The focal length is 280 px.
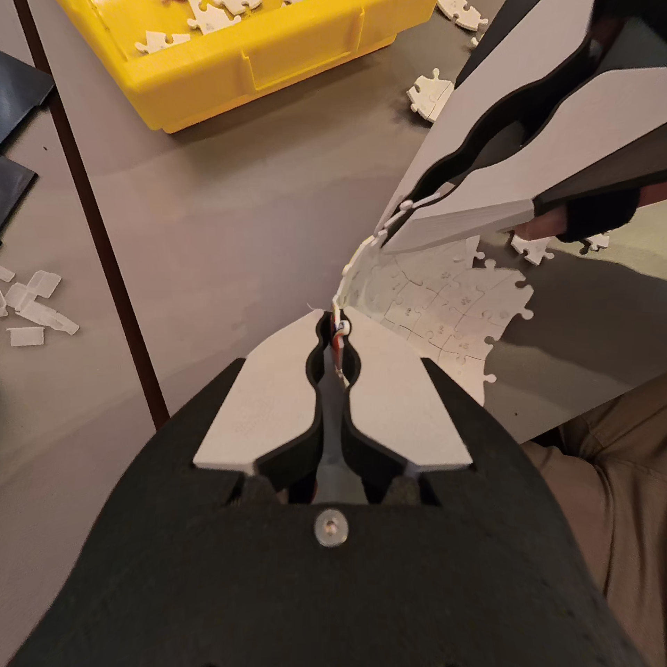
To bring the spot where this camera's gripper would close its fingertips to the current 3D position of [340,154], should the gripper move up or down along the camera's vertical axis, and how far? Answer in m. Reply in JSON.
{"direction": "up", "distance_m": 0.121}

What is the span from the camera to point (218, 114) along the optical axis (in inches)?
7.58

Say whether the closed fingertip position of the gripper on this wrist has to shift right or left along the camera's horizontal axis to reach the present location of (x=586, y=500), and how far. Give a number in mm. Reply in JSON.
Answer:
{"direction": "right", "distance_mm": 233}

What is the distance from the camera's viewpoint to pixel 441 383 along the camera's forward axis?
3.31 inches

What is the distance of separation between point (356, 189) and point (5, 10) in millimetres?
270

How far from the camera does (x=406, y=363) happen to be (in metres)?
0.092

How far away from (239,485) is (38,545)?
0.205 m

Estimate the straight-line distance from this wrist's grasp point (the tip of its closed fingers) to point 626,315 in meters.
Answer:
0.243

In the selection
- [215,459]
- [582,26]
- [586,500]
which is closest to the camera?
[215,459]

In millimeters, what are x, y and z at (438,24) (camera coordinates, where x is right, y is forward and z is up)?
(85, 227, 251)

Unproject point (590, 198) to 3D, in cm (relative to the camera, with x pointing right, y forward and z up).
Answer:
(9.6, 10.4, 5.0)

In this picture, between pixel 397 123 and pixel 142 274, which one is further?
pixel 397 123

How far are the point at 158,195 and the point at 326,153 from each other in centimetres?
11.8

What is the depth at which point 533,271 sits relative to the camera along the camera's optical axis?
214mm

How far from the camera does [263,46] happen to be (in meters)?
0.151

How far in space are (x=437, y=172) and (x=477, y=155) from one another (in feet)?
0.064

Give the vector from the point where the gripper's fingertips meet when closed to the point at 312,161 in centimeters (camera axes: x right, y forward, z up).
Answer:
(-1.5, 5.8, 11.3)

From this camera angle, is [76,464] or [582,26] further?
[76,464]

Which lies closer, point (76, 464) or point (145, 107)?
point (145, 107)

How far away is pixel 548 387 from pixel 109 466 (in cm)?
30.0

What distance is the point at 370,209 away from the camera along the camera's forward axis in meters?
0.203

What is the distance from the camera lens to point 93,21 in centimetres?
12.1

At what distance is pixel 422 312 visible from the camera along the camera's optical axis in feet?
0.599

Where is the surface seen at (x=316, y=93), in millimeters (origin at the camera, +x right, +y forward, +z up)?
(-12, 207, 177)

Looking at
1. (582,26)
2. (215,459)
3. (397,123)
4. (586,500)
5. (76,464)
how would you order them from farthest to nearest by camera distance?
1. (586,500)
2. (397,123)
3. (76,464)
4. (582,26)
5. (215,459)

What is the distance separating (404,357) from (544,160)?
0.270 ft

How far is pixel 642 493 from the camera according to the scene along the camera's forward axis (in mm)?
258
